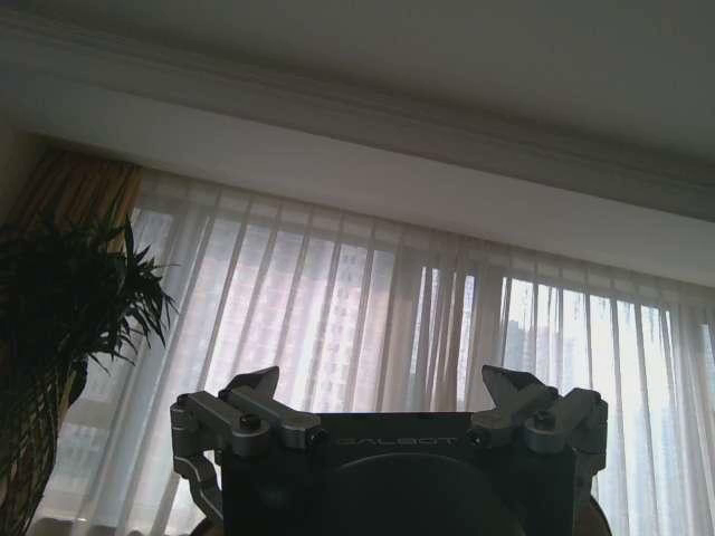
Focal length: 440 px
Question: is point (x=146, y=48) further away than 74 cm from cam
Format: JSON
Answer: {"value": true}

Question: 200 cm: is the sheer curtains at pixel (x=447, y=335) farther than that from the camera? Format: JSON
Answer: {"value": true}

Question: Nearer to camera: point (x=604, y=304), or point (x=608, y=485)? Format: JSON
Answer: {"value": "point (x=608, y=485)"}

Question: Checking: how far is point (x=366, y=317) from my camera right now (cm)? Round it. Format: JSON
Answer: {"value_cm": 255}

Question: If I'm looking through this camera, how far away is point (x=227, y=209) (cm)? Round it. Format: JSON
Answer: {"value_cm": 264}

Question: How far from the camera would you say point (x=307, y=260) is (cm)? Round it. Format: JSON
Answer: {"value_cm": 261}

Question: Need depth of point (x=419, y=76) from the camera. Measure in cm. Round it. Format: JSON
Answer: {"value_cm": 177}

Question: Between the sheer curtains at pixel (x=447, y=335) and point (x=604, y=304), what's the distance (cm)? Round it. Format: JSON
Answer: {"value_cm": 109}

